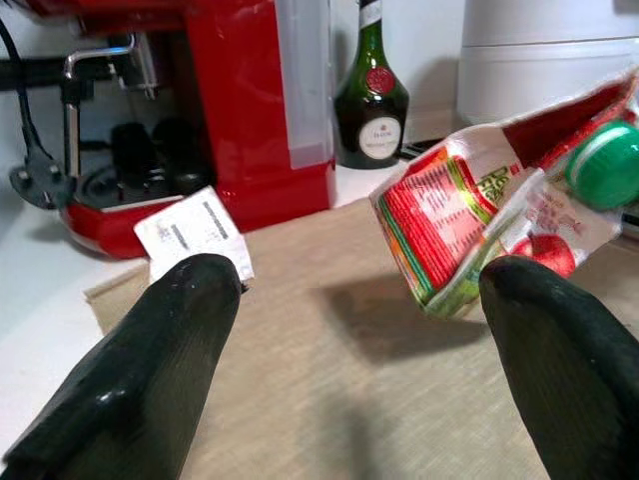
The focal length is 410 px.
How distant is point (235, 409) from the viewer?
0.20m

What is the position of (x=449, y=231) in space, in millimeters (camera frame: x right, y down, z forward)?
(56, -5, 180)

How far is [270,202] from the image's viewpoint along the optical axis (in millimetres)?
388

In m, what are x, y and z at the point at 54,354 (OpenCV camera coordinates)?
(-0.163, 0.068, 0.246)

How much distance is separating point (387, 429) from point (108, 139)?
0.49m

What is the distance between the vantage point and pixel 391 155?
544 mm

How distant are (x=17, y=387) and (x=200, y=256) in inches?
8.03

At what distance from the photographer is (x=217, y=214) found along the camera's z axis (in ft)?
1.19

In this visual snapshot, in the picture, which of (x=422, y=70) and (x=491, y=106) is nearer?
(x=491, y=106)

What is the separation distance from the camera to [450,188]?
0.19 m

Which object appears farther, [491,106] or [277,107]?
[491,106]

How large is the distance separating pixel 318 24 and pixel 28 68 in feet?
0.84

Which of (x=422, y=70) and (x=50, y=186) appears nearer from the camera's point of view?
(x=50, y=186)

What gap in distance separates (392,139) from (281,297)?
1.079 feet

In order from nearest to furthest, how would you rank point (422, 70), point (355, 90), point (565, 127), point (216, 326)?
point (216, 326), point (565, 127), point (355, 90), point (422, 70)

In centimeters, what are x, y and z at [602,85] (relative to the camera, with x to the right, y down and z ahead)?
(11.0, -6.2, 16.0)

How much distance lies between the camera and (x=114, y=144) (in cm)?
49.4

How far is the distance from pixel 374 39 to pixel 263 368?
0.44m

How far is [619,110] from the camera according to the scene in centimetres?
15.9

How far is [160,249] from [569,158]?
0.30 metres

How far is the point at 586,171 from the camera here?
164 millimetres

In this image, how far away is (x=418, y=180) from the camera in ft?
0.62

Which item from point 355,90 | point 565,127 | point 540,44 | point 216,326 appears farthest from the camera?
point 355,90
